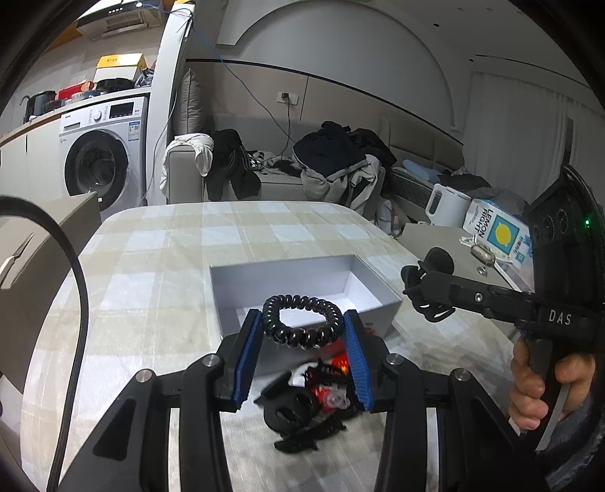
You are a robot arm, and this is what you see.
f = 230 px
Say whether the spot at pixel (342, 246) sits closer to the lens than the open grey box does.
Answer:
no
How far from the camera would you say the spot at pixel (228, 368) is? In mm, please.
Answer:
73
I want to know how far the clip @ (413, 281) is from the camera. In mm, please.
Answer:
148
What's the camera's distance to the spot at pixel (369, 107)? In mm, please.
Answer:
1869
